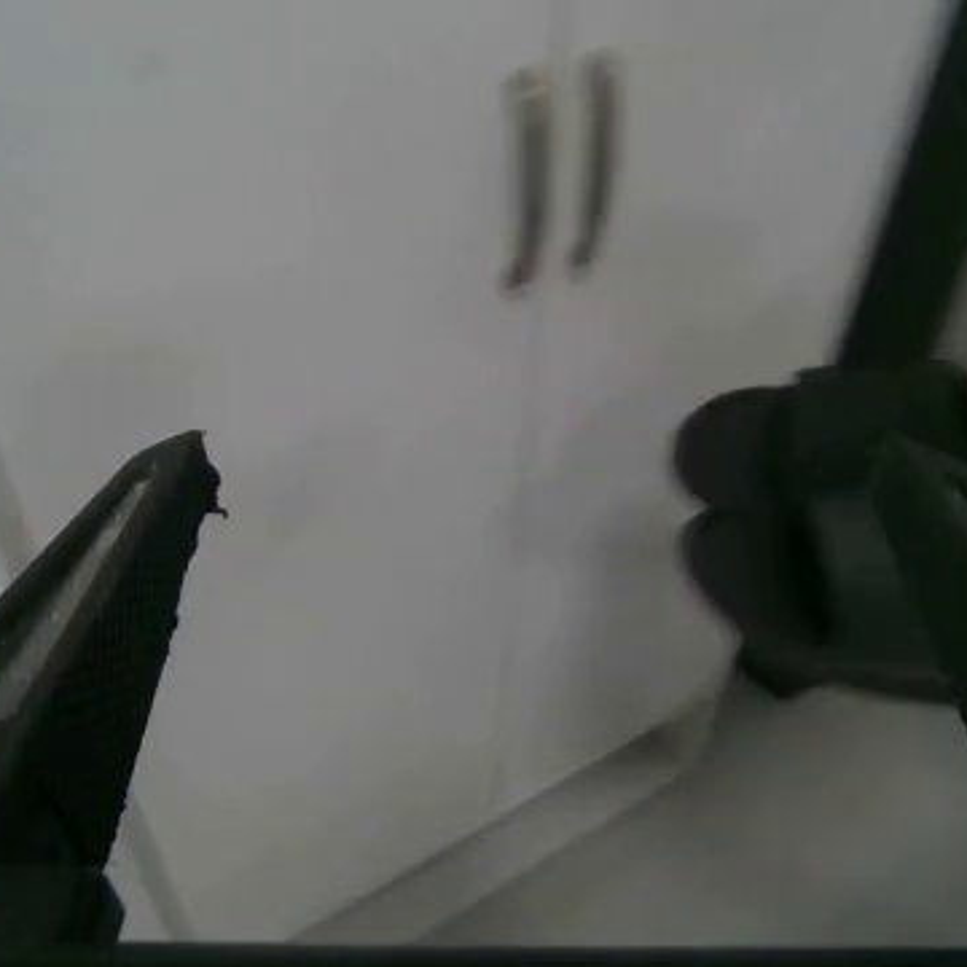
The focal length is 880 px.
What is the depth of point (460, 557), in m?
0.352
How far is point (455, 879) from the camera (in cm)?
53.4
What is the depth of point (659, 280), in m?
0.343
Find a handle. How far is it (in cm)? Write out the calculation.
Pixel: (527, 84)
Edge pixels: (525, 286), (528, 71)
Apparent size = √((528 − 525)² + (286 − 71)²) = 215 px
Actual size ≈ 6.6 cm
Depth = focal length × actual size ÷ apparent size = 880 × 6.6 ÷ 215 = 27.0 cm
